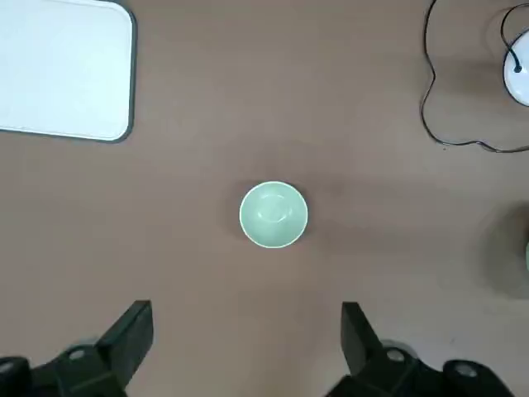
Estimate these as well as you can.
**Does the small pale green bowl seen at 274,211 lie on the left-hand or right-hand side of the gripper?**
right

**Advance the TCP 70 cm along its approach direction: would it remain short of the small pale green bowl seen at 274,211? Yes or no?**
no

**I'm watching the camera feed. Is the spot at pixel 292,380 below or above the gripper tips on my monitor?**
below

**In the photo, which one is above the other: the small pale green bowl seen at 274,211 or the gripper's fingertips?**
the small pale green bowl seen at 274,211

